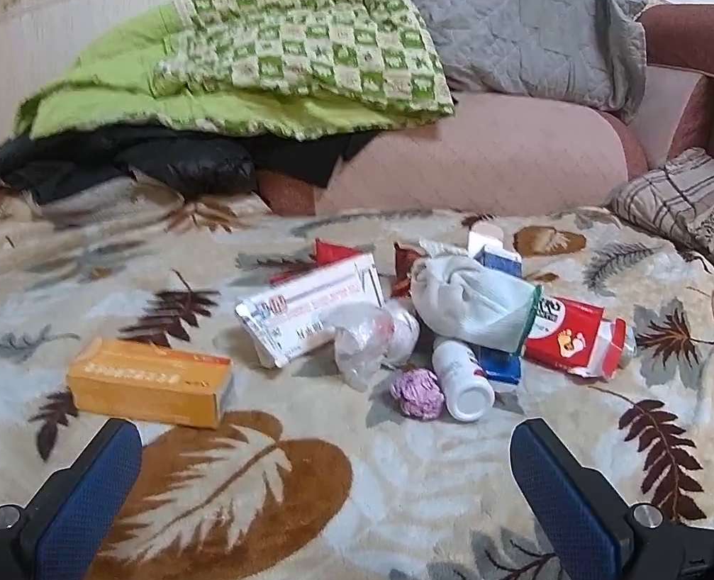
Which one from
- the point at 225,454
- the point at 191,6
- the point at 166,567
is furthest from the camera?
the point at 191,6

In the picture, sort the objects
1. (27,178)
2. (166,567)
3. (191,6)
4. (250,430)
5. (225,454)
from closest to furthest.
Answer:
(166,567) < (225,454) < (250,430) < (27,178) < (191,6)

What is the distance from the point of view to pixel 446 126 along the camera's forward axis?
2.225 ft

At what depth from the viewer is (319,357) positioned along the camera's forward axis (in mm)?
308

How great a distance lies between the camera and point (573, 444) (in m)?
0.232

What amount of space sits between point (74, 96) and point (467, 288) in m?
0.611

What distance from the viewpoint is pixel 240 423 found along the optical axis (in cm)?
24.0

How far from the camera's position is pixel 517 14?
0.710 metres

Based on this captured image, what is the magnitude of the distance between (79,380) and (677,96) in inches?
44.03

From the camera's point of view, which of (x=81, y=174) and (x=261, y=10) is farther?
(x=261, y=10)

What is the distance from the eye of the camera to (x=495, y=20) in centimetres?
70.0

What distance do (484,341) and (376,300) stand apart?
0.098 meters

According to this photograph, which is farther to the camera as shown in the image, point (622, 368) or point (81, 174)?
point (81, 174)

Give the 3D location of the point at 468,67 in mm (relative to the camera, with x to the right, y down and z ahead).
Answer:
(208, -404, 705)

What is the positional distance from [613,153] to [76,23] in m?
1.192

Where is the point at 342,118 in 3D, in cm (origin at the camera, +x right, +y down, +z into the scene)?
(-2.0, -26.1, 62.7)

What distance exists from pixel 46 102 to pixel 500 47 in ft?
2.632

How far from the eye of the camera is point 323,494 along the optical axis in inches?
7.78

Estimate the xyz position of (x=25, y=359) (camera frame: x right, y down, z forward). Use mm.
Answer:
(-247, 51, 254)

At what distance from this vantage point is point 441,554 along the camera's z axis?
0.546ft

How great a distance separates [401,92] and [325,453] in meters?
0.562

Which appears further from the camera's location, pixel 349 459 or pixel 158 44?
pixel 158 44

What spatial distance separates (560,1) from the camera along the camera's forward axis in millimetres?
715
